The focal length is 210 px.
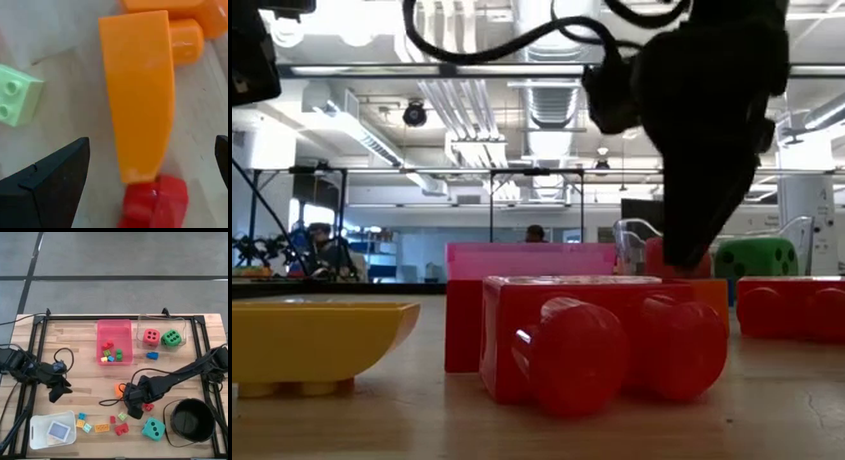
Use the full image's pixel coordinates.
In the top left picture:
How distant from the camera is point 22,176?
0.069 meters

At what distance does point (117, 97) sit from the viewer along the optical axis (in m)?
0.115

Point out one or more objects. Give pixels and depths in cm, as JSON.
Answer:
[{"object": "small red brick", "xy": [154, 201], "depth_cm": 12.5}, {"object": "long orange brick", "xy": [141, 95], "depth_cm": 11.4}, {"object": "pale green brick", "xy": [4, 94], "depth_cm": 13.7}]

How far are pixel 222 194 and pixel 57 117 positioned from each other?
13.4cm

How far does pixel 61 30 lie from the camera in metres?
0.147

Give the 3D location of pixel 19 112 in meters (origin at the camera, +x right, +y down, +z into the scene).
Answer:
(-0.059, -0.001, 0.137)

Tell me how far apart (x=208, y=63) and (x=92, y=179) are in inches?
4.65

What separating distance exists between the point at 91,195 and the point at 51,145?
0.157ft

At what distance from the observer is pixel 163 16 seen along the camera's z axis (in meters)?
0.108

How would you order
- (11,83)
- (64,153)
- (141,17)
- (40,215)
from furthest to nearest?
1. (11,83)
2. (141,17)
3. (64,153)
4. (40,215)

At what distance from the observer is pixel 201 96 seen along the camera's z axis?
0.139 meters

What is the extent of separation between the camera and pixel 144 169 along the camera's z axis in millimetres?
118

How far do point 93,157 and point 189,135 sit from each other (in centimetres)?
7.2

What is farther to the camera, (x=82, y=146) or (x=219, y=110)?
(x=219, y=110)

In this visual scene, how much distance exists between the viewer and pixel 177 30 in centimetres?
11.1

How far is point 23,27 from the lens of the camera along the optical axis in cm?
15.0

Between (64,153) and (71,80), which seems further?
(71,80)

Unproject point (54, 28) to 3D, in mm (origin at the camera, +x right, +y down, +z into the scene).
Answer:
(-41, -59, 147)
